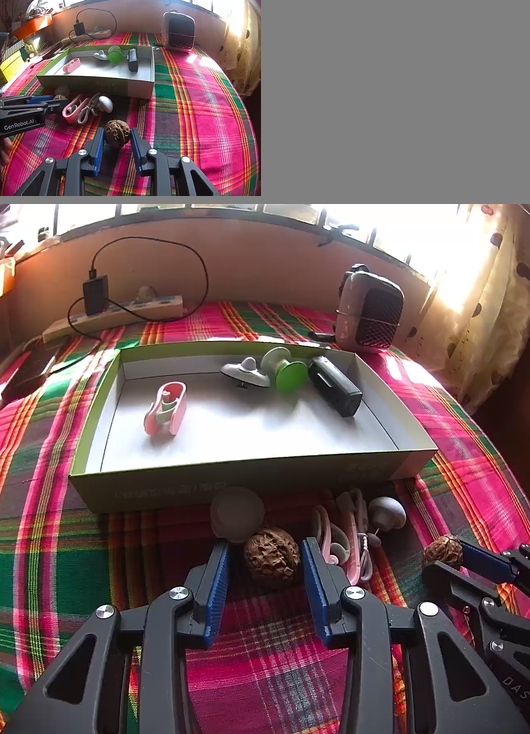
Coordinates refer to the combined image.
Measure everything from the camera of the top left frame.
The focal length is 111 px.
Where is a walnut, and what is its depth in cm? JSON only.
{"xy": [117, 136], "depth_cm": 10.6}
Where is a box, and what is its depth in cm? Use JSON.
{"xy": [140, 88], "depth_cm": 15.8}
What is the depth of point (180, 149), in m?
0.113
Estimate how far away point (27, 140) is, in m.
0.135
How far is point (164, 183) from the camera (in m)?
0.045
